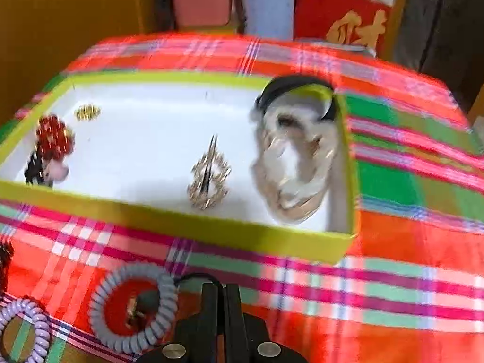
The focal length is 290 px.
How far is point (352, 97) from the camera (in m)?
0.27
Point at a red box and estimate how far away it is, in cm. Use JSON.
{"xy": [351, 26], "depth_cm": 85.8}
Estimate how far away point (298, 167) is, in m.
0.21
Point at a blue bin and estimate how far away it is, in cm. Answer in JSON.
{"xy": [266, 9], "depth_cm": 78.9}
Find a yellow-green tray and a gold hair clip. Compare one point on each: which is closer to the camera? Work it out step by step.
Yellow-green tray: at (171, 224), depth ≈ 16.9 cm
Gold hair clip: at (210, 182), depth ≈ 20.5 cm
Compare the depths: 16.9 < 20.5
Answer: yellow-green tray
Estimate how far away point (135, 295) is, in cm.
16.1
